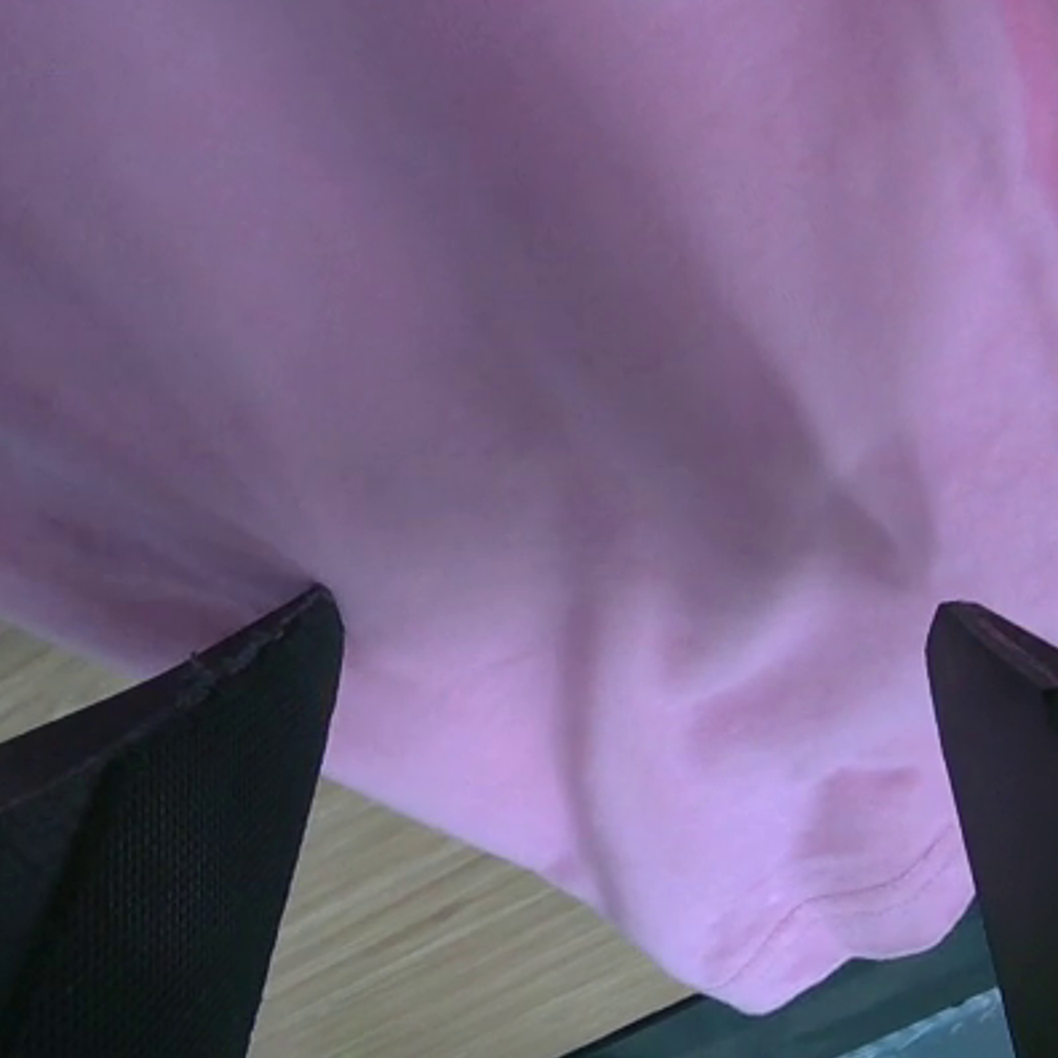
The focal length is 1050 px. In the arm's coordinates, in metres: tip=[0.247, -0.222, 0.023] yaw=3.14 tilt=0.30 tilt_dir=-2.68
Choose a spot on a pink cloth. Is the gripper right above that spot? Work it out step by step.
Pink cloth: pixel (653, 260)
Where the gripper would land: (626, 566)
Gap right in the image ≈ 0.005 m
Gap up in the image ≈ 0.050 m
Image right, in the arm's axes = (cos(yaw), sin(yaw)) = (cos(3.14), sin(3.14)) = (-1.000, 0.002)
Image up, in the arm's axes = (-sin(yaw), cos(yaw)) = (-0.002, -1.000)
Move = gap right * image right + gap up * image up = 0.005 * (-1.000, 0.002) + 0.050 * (-0.002, -1.000) = (-0.005, -0.050) m
New position = tip + move = (0.247, -0.222) + (-0.005, -0.050) = (0.242, -0.272) m
Length of the move = sqrt((-0.005)^2 + (-0.050)^2) = 0.050 m
Lined up (within 0.02 m)? 0.050 >= 0.02, so no
